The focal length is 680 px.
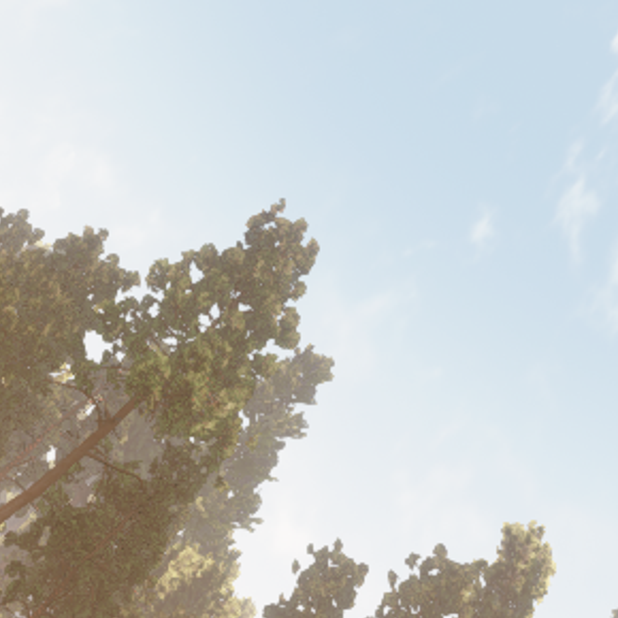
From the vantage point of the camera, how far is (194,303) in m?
63.3

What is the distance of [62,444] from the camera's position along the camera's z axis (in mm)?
79558

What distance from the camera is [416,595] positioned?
7655cm

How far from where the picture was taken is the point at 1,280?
57.5 metres

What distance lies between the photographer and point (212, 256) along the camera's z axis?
70.0 metres

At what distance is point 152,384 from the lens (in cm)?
5768

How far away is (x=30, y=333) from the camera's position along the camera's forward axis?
2571 inches

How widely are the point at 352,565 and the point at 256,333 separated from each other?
26289mm

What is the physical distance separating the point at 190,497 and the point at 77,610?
39.6 ft

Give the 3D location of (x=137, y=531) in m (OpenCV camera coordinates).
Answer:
(-13.90, 17.27, 61.99)

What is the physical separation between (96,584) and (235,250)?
29.9 metres

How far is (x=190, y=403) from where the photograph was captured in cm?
6354

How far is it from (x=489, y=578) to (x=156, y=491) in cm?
4325

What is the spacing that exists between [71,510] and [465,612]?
41133mm

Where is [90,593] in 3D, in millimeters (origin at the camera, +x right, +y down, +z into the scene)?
(-17180, 21544, 61286)

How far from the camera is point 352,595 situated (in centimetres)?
7598

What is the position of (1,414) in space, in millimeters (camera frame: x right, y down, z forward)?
(-27812, 8576, 66874)
